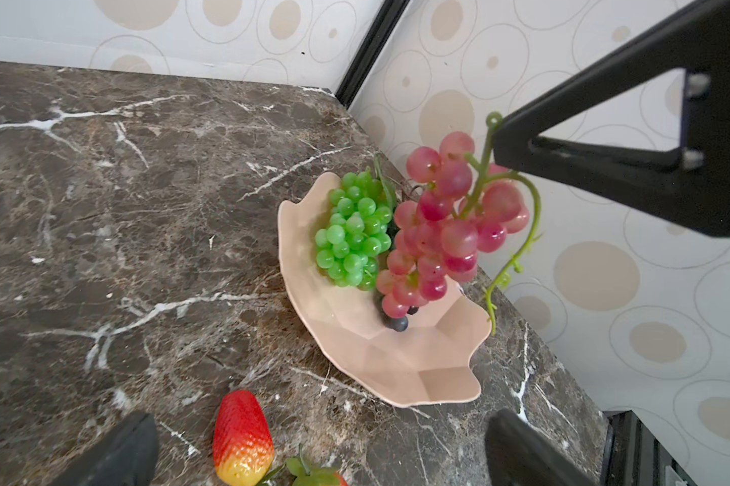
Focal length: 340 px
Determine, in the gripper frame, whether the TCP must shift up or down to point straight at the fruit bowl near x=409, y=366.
down
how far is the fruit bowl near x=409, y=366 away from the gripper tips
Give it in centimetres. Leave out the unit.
27.4
